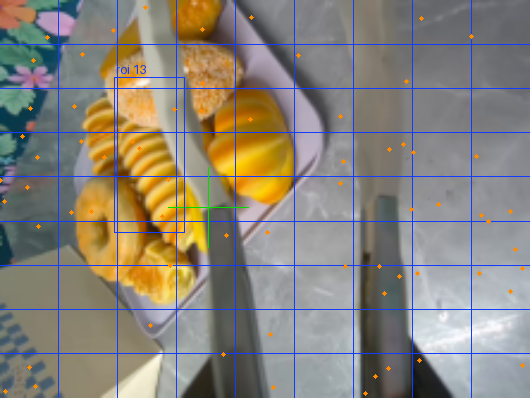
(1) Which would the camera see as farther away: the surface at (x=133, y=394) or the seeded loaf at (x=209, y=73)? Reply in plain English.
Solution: That's the surface at (x=133, y=394).
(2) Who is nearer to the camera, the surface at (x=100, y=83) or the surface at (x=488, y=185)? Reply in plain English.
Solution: Pretty sure it's the surface at (x=488, y=185).
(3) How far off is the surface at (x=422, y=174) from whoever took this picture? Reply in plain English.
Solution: It's roughly 7.2 inches from the lens.
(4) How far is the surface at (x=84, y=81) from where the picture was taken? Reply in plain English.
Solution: It's about 18.3 inches away.
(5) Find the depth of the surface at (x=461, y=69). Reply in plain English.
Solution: About 6.1 inches.
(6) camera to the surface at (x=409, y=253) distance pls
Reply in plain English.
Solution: About 7.8 inches.
